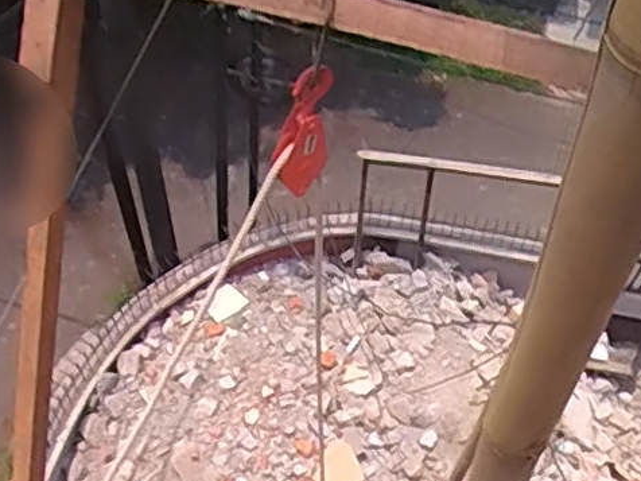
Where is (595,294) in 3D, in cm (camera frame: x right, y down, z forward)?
(17.0, 3.3, 47.4)

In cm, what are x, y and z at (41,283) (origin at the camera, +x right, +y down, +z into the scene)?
(-47.8, 7.4, 133.0)

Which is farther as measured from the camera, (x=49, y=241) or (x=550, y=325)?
(x=49, y=241)

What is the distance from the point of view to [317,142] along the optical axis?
1247 mm

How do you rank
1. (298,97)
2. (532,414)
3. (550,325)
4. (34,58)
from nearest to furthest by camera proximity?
(550,325) < (532,414) < (298,97) < (34,58)

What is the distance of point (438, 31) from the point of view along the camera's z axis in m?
1.041

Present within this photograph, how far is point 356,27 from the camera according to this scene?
108.9 cm

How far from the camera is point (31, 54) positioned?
1.311 meters

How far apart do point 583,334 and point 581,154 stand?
0.158 m

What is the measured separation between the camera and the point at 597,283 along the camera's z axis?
0.465m

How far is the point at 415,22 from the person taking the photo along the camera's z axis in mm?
1051

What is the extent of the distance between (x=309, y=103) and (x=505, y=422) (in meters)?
0.707

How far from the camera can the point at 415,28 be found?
1.055m

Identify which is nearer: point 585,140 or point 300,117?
point 585,140

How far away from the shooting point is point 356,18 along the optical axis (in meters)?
1.083

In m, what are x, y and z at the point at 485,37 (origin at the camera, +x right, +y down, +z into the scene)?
(0.223, -0.275, 1.038)

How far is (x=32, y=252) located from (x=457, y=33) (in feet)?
2.458

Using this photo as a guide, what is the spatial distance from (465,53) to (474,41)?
22 mm

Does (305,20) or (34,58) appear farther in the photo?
(34,58)

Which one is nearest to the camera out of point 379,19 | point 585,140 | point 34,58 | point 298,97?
point 585,140

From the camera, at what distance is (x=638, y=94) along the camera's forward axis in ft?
1.123

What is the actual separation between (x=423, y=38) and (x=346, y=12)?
0.117 m

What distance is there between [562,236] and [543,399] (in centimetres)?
20.2
